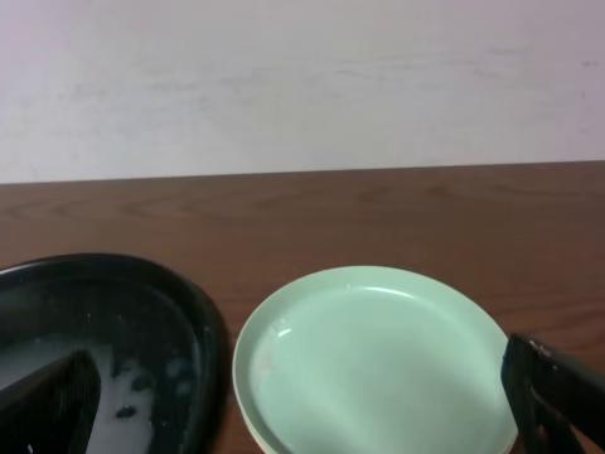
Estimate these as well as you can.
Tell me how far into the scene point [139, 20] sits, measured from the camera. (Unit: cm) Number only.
53.4
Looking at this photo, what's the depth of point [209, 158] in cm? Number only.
62.4
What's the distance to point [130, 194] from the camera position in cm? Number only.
60.2
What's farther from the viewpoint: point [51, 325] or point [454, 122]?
point [454, 122]
